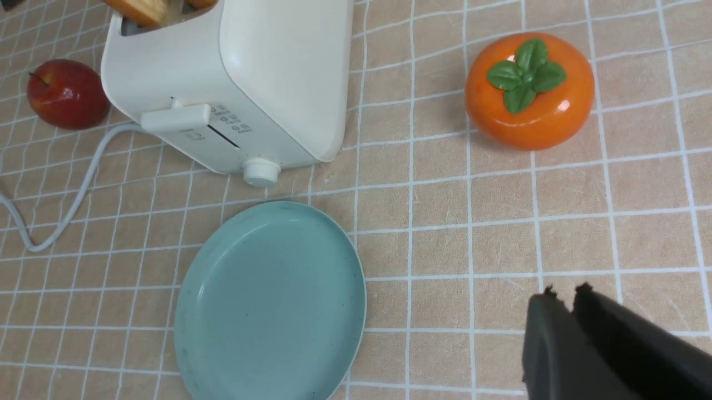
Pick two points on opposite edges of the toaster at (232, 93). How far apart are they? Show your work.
Actual span: about 18.3 cm
Edges: (106, 93), (346, 93)
Apparent span = 346 - 106 = 240 px
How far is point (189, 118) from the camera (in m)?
0.34
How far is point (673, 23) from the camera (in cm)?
36.7
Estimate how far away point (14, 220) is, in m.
0.64
